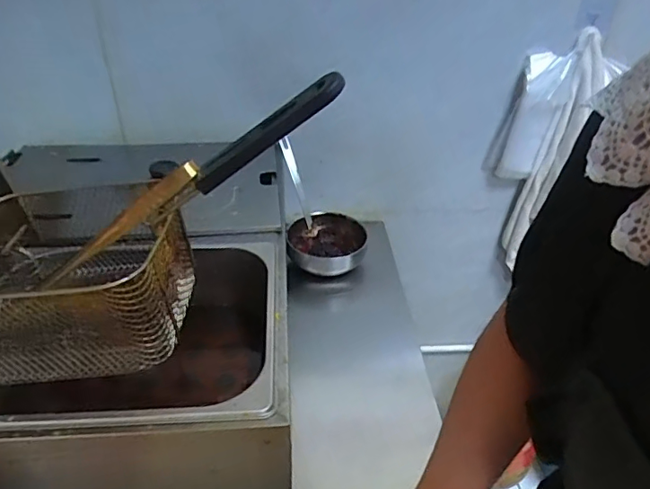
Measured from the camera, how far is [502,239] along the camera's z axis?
3.432 ft

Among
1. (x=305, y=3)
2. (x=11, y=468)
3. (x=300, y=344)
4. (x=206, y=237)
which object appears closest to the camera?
(x=11, y=468)

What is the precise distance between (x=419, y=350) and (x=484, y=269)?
0.797ft

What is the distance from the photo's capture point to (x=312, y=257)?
835 millimetres

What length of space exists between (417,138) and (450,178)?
10.7cm

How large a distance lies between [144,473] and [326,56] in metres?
0.718

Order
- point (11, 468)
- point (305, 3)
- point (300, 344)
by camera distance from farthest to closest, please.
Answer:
point (300, 344) → point (305, 3) → point (11, 468)

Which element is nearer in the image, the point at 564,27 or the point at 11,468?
the point at 11,468

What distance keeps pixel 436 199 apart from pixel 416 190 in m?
0.049

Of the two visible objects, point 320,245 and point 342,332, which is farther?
point 342,332

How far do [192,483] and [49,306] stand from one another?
213 mm

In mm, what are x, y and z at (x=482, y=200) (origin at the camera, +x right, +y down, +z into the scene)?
(313, -88, 1031)

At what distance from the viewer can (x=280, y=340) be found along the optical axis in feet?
1.731

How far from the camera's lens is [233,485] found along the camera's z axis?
496mm

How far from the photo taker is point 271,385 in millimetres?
478

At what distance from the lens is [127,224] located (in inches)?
17.89

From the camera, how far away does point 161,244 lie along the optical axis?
460 millimetres

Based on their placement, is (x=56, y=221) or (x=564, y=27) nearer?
(x=56, y=221)

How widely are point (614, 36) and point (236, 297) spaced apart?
0.728m

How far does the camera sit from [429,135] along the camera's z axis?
37.26 inches

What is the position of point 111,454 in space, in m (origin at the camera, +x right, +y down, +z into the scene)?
(-0.187, 0.184, 0.455)

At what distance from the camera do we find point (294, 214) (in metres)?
0.947

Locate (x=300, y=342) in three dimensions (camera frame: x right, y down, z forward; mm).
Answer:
(-53, 209, 1116)
